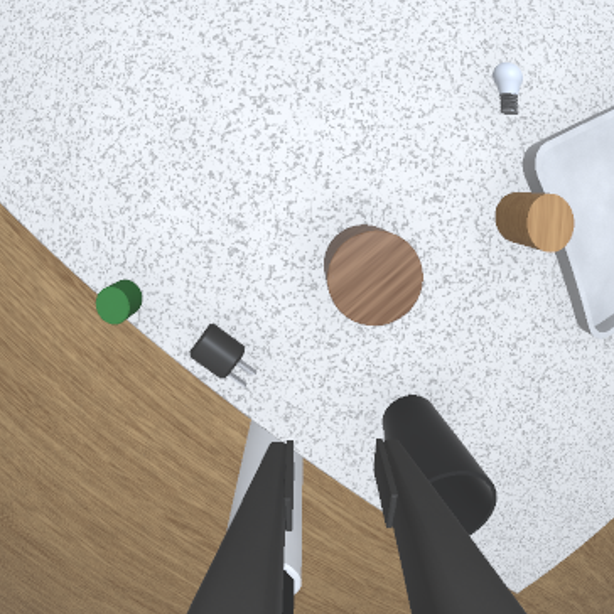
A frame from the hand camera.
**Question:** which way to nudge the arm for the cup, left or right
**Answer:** Right

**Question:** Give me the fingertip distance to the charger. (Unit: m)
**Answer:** 0.16 m

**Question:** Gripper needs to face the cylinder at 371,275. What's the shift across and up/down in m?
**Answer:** 0.03 m right; 0.04 m up

